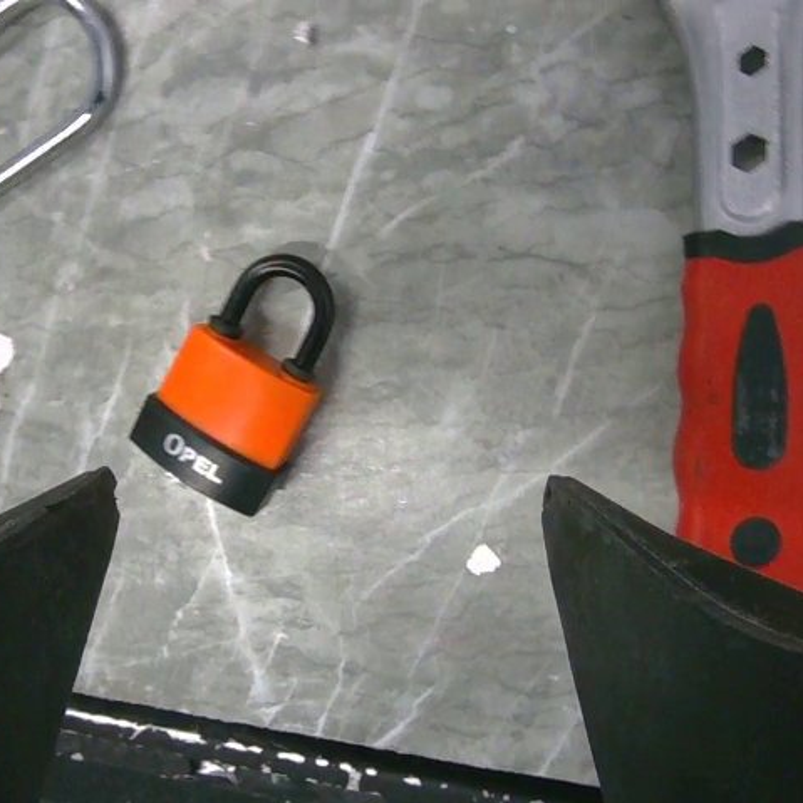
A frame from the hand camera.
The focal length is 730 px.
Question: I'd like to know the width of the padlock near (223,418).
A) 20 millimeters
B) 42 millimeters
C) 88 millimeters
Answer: B)

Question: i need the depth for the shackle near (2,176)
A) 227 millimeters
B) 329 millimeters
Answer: A)

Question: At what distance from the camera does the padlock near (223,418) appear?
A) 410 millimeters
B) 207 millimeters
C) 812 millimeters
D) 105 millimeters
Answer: B)

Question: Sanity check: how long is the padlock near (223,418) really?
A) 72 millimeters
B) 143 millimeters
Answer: A)

